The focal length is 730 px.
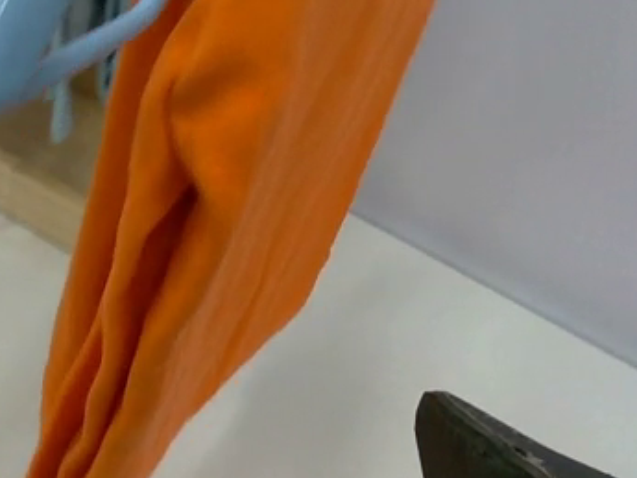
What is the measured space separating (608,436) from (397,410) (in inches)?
7.66

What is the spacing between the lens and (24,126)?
687 millimetres

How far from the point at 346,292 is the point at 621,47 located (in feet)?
0.995

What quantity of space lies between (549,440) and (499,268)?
0.218m

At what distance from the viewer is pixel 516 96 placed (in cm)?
70.0

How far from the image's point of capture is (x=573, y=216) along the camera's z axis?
725mm

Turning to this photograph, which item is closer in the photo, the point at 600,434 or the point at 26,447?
the point at 26,447

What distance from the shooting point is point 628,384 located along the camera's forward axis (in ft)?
2.298

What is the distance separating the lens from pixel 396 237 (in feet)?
2.630

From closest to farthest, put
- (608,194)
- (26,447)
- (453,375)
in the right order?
(26,447)
(453,375)
(608,194)

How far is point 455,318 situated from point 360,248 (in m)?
0.114

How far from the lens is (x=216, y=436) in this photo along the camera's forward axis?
1.612ft

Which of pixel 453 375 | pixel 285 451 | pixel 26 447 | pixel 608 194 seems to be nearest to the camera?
pixel 26 447

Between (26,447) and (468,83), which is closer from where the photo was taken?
(26,447)

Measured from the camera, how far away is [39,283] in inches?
21.51

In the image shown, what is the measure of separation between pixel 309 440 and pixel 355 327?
14.1 centimetres

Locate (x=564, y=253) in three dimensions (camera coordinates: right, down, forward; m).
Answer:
(0.237, 0.016, 0.745)

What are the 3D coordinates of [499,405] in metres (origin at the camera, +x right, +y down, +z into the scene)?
(0.150, 0.139, 0.617)

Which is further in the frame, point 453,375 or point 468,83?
point 468,83

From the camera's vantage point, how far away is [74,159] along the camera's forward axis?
2.198ft

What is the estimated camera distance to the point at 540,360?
0.685m

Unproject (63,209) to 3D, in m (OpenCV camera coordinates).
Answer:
(-0.207, -0.025, 0.574)

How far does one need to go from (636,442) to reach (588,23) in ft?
1.162
